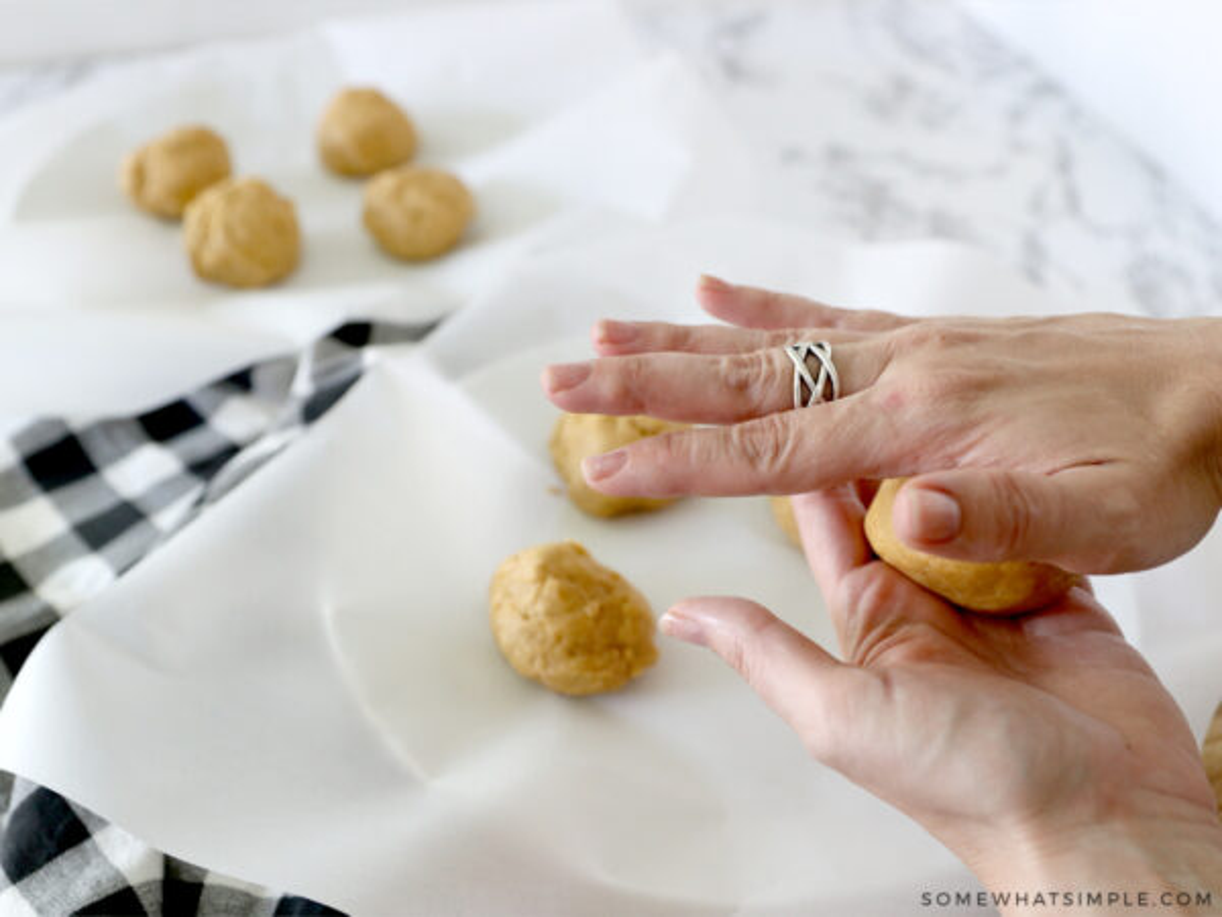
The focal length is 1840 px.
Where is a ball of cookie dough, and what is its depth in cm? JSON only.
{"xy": [964, 573], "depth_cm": 40.0}
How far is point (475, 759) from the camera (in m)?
0.432
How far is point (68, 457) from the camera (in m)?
0.528
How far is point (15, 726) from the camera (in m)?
0.412
